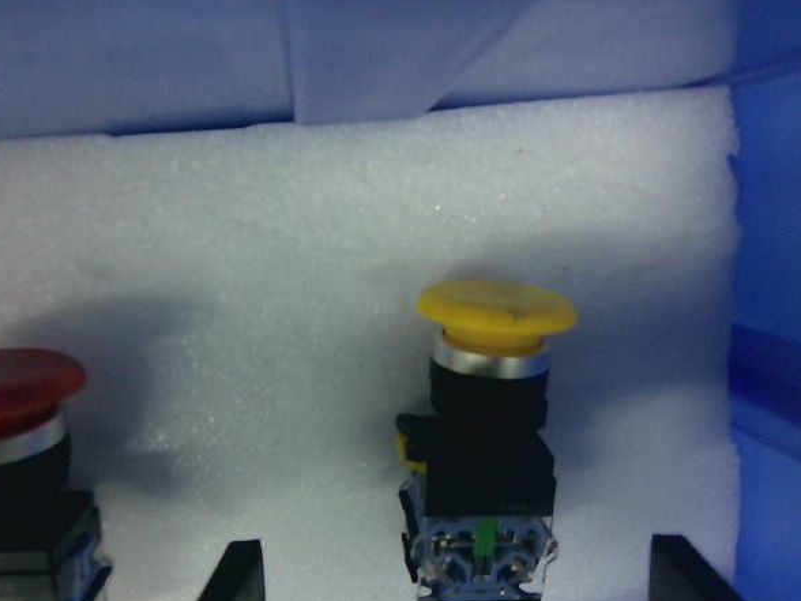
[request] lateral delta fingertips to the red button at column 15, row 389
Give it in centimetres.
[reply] left: 9.8
